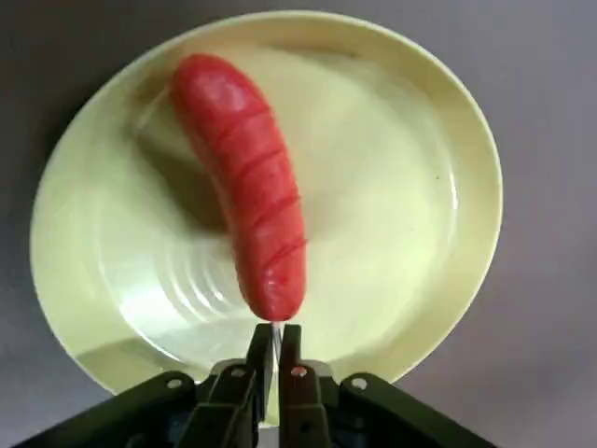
Measure the width of the sausage from the image. In cm, please.
2.6
Work out how far the sausage is from the camera's viewpoint. In cm, please.
11.3
what length is the sausage
In cm, please.
8.9
distance from camera to the yellow plate? In cm, please.
16.6
